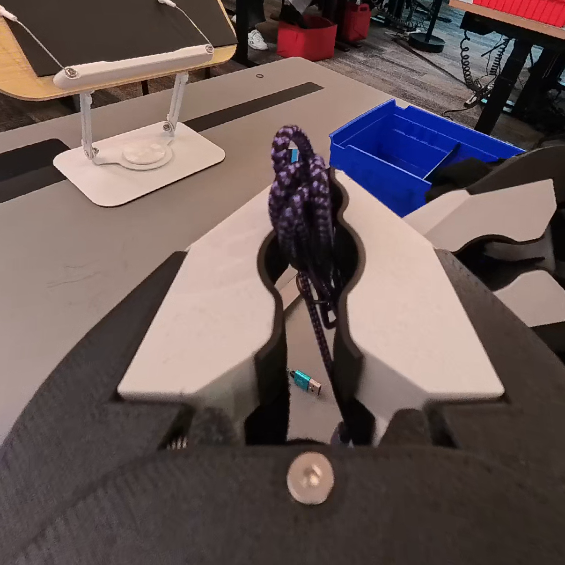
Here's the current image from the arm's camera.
how far the point at (552, 382) from the point at (522, 539)
A: 27.6 cm
B: 6.0 cm
C: 2.8 cm
D: 12.9 cm
-> C: 2.8 cm
How far does the point at (148, 219) lie from the point of view of this shot?
A: 52.9 cm
B: 37.5 cm
-> A: 52.9 cm
Between the point at (253, 102) and the point at (99, 504), what's closest to the camera?
A: the point at (253, 102)
B: the point at (99, 504)
-> B: the point at (99, 504)
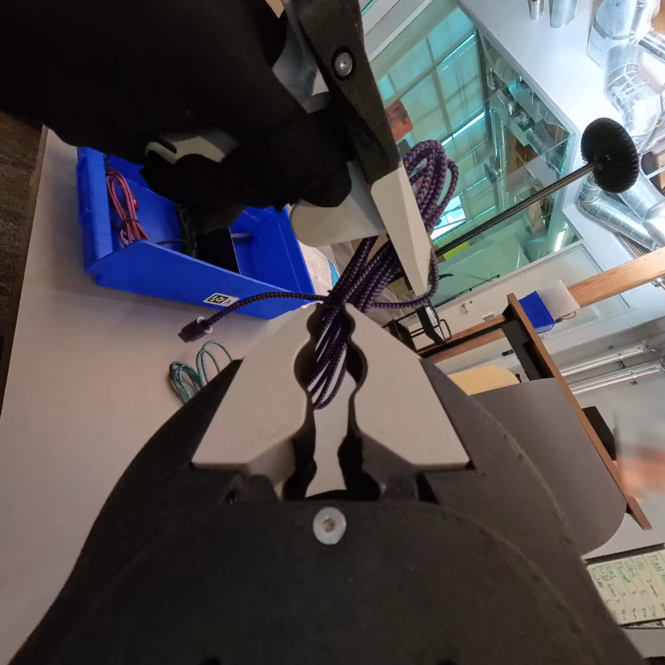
how far the point at (655, 572) from the point at (405, 388)
A: 187.1 cm
B: 86.7 cm
C: 40.2 cm
-> A: 187.1 cm
How far does the point at (26, 402) lie from the point of view of this shot?
A: 22.0 cm
B: 6.6 cm
C: 12.1 cm
-> A: 22.0 cm
Between the point at (578, 125) and the point at (649, 577), what's closest to the camera?
A: the point at (649, 577)
B: the point at (578, 125)
-> A: the point at (649, 577)
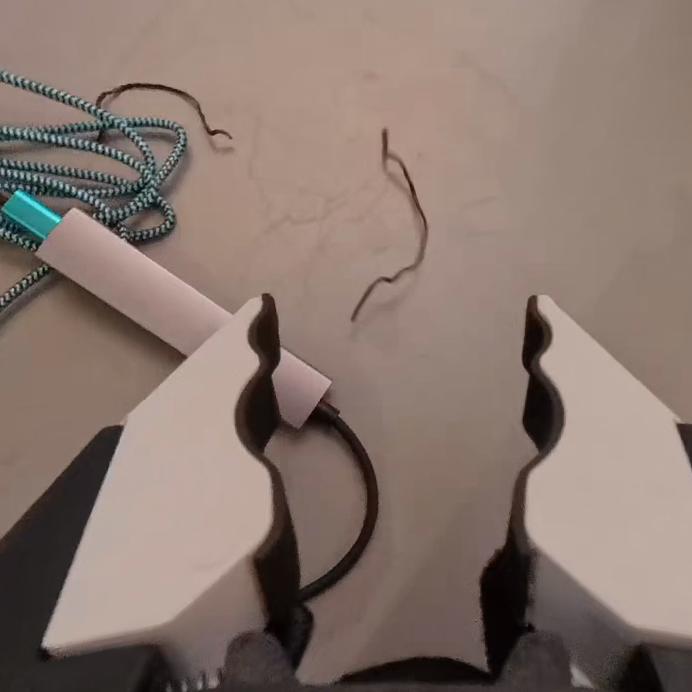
how far the point at (62, 399) from the point at (458, 642)
A: 15.8 cm
B: 8.2 cm
-> A: 15.8 cm
How far does the point at (188, 24) lie from the point of view of this shot?
A: 11.1 cm
B: 51.3 cm
C: 23.8 cm
-> C: 23.8 cm
Between the point at (653, 418) and the point at (62, 399), what's closest to the camera?
A: the point at (62, 399)
B: the point at (653, 418)
-> B: the point at (653, 418)
